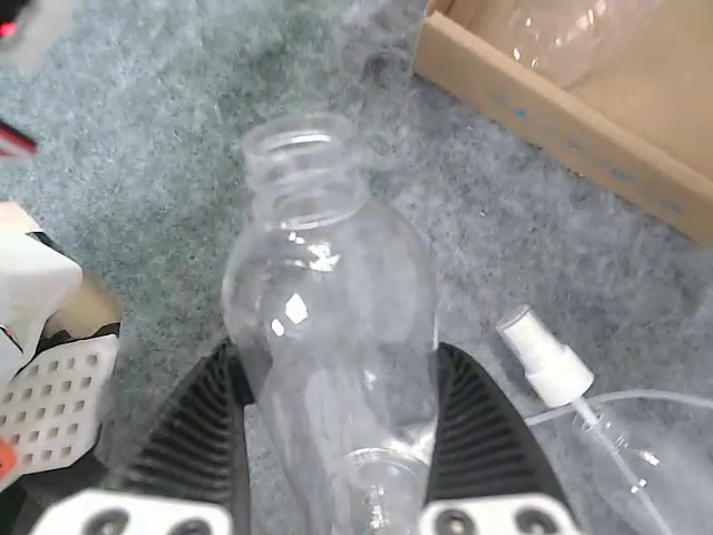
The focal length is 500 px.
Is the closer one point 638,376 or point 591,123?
point 591,123

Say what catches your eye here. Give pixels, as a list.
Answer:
- open-necked clear plastic bottle (329, 301)

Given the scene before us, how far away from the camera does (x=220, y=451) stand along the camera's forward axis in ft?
0.308

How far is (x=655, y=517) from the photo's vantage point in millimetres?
227

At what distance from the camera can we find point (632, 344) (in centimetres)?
22.4

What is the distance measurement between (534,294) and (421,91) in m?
0.103

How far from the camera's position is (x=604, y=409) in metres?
0.226

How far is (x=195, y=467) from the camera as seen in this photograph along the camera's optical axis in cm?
8.9

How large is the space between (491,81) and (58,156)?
7.46 inches

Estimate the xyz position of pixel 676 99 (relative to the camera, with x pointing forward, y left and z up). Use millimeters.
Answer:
(218, -134, 73)

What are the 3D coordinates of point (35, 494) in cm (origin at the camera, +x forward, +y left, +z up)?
(22.7, 15.0, -10.2)

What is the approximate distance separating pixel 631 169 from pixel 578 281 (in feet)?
0.190

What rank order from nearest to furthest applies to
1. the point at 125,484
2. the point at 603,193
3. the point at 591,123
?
1. the point at 125,484
2. the point at 591,123
3. the point at 603,193

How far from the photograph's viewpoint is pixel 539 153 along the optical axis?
0.222 m

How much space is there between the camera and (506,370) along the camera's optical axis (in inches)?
8.89

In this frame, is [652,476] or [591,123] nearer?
[591,123]

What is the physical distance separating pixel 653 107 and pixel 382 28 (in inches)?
4.82

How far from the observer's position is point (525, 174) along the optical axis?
22.2cm
